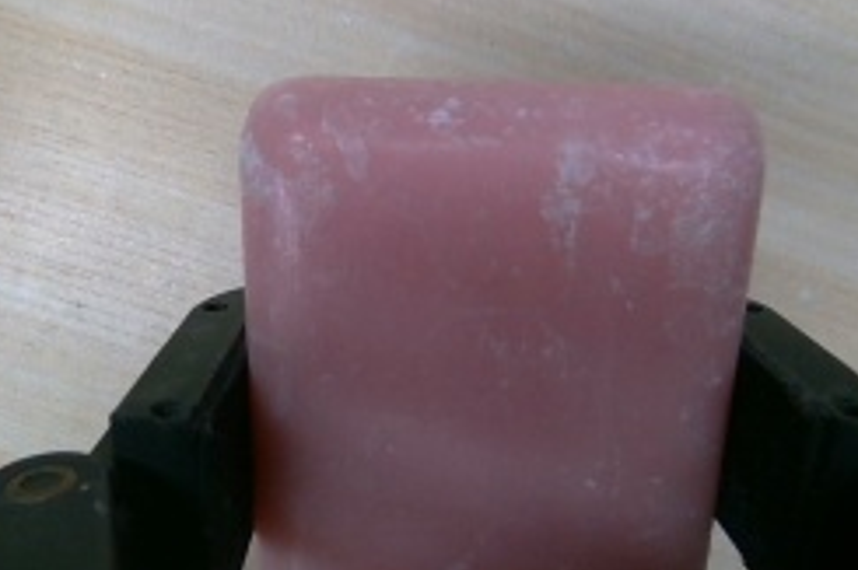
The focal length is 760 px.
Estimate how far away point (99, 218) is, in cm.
13.6
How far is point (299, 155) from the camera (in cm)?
7.2
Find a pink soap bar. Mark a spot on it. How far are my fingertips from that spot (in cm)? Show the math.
Where the fingertips would meet: pixel (468, 337), depth ≈ 11.2 cm
Pink soap bar: pixel (499, 229), depth ≈ 7.2 cm
Ahead = object depth − fingertip depth = 7.2 − 11.2 = -4.0 cm
Right of the fingertips ≈ 0.0 cm
Down from the fingertips ≈ -1.3 cm
Straight-line distance = √(ahead² + right² + down²) = √((-4.0)² + 0.0² + (-1.3)²) = 4.2 cm
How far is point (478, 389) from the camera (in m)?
0.076
